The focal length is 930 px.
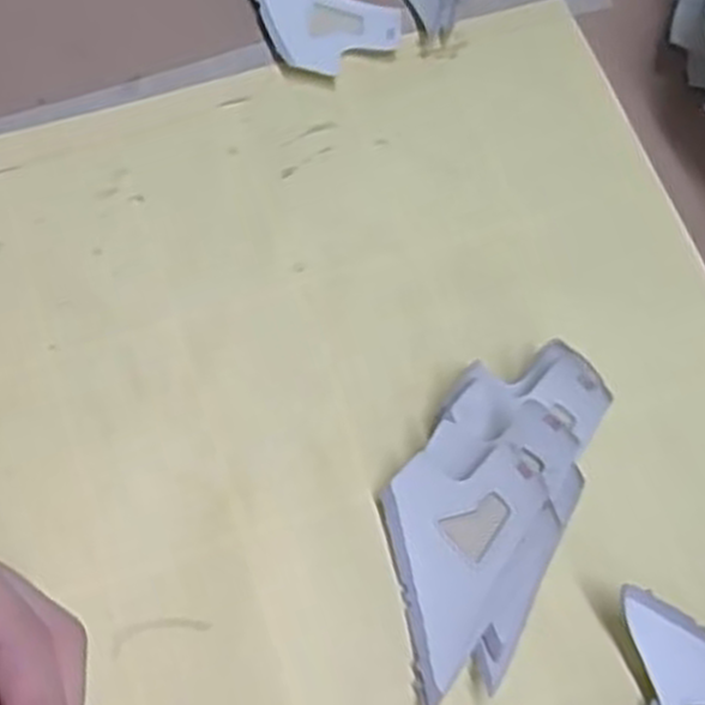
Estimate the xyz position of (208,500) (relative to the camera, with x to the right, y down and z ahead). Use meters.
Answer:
(-0.051, 0.052, 0.324)

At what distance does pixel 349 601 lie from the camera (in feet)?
1.062

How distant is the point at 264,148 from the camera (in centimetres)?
37.1

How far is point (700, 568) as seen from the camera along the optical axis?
346mm

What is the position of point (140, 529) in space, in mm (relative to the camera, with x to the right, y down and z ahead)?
(-74, 61, 317)

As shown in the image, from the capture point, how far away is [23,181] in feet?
1.154

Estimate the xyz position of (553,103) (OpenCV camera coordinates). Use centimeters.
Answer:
(8.4, -10.5, 39.8)

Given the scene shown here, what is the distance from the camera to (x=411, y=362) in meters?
0.351

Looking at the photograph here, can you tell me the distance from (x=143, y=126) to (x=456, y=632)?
0.225m

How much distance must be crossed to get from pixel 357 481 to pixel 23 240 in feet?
0.512

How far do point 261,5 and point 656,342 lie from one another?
211mm

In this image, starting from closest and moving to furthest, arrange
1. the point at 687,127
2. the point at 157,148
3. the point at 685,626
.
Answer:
the point at 685,626 → the point at 157,148 → the point at 687,127

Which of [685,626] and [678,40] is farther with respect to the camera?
[678,40]

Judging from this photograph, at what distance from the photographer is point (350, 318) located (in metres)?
0.353

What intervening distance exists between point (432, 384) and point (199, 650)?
126 millimetres

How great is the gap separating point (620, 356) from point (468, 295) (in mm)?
63

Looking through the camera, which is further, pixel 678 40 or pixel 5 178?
pixel 678 40

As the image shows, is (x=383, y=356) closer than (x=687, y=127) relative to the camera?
Yes

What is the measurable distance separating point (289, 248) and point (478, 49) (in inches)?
4.98

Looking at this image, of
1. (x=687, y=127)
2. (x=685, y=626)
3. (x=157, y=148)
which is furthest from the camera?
(x=687, y=127)

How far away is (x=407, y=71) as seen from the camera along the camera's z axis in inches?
15.46

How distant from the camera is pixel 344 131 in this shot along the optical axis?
379mm

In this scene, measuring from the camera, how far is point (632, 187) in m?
0.388
